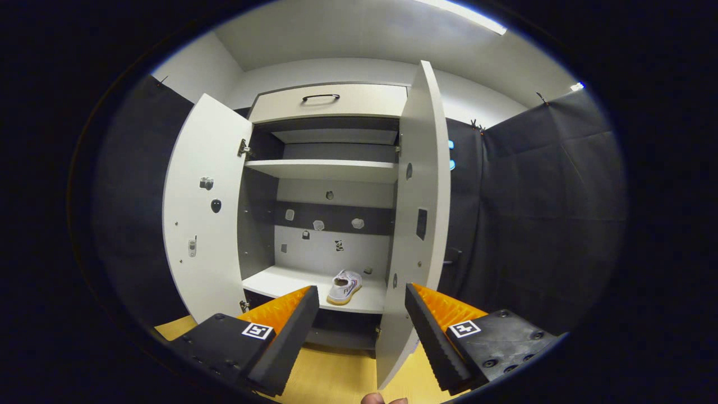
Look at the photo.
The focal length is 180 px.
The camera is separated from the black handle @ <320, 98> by 44.5 centimetres.
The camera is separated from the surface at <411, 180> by 30.6 centimetres.
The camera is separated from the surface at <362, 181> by 71.4 centimetres.
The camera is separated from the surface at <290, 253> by 72.4 centimetres.
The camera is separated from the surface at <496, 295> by 62.6 centimetres.
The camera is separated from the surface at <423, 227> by 21.8 centimetres.
